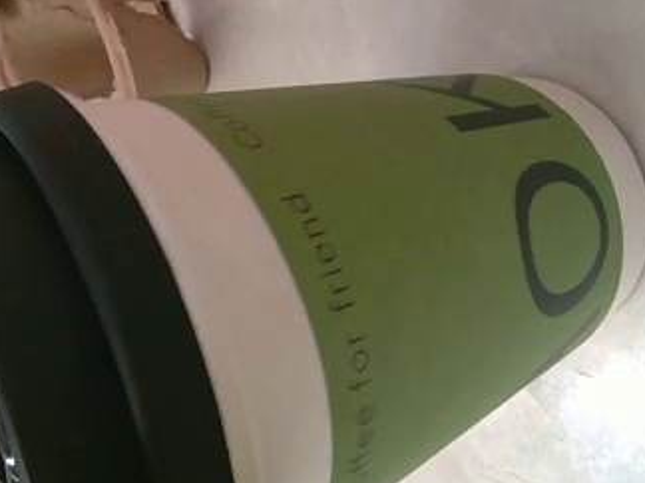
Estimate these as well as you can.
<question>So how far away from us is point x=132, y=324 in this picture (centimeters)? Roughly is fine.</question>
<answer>~8 cm</answer>
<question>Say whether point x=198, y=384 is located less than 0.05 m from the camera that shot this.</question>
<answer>No</answer>
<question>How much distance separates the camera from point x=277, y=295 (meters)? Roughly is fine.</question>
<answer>~0.09 m</answer>
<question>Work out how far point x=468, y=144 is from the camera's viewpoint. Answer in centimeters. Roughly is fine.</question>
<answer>~13 cm</answer>
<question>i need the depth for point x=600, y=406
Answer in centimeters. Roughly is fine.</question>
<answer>~19 cm</answer>
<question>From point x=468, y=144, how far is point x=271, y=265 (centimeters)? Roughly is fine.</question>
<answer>~5 cm</answer>
